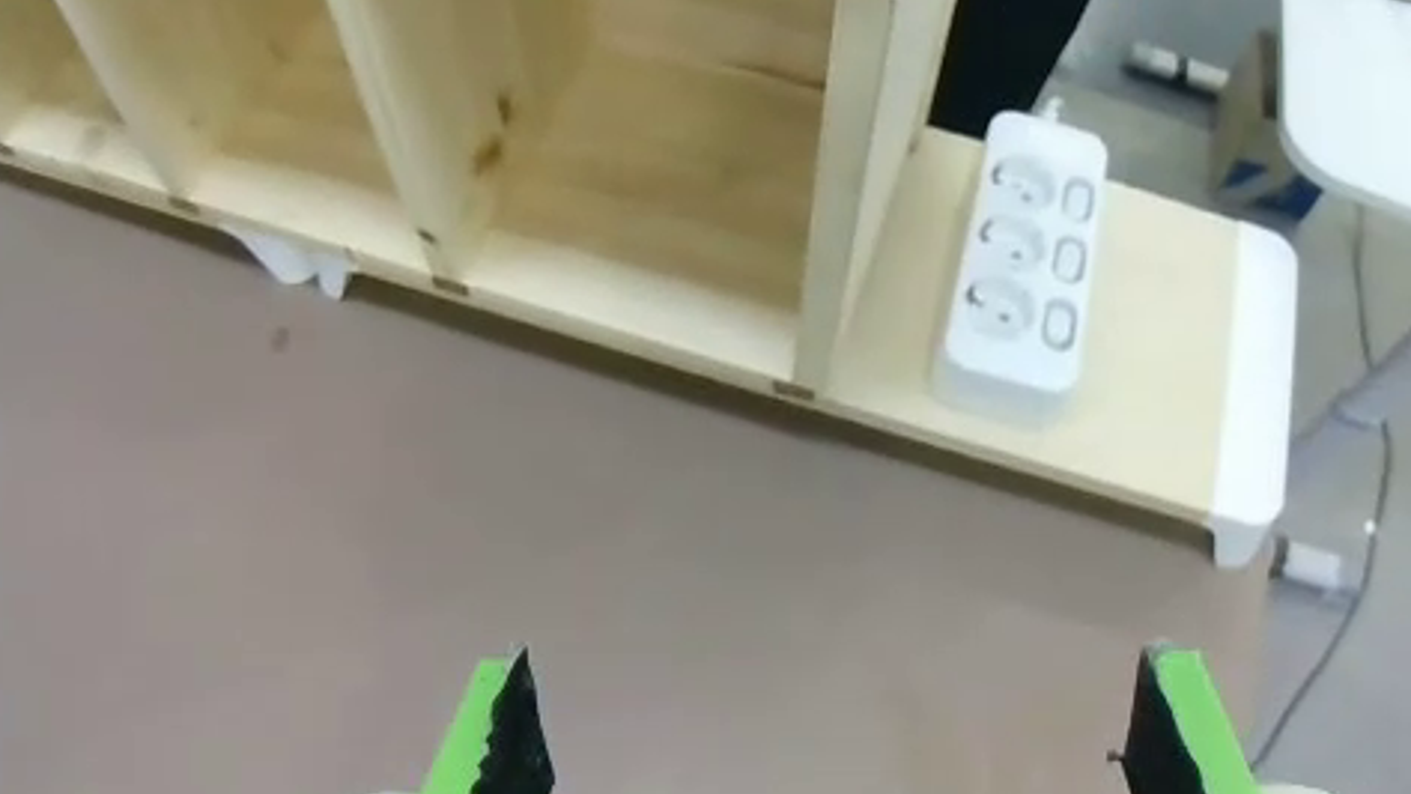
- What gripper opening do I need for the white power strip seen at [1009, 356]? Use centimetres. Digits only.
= 6.8
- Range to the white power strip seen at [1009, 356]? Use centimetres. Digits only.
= 51.9
